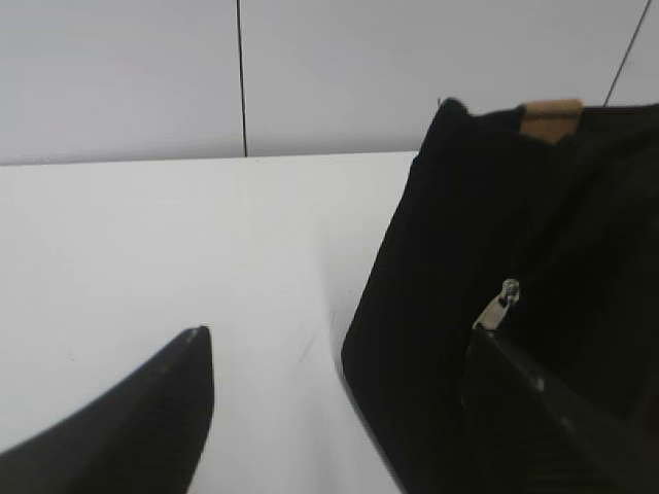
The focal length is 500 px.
[request] Need to know the nearer one: the bag at (431, 309) or pixel (281, 105). Tell me briefly.
[reply] The bag at (431, 309), I think.
[request] What is the distance between the camera and pixel (374, 195)? Tell me briefly.
[reply] About 16.8 inches from the camera.
[request] What depth would a depth sensor at the camera report for pixel (136, 201)? Tell me briefly.
[reply] The camera is 15.8 inches from pixel (136, 201).
[request] Which sits in front relative to the camera, pixel (307, 243) or pixel (207, 87)? Tell me briefly.
[reply] pixel (307, 243)
[request] distance camera pixel (148, 38)
Tell me briefly.
[reply] Somewhere near 16.7 inches.
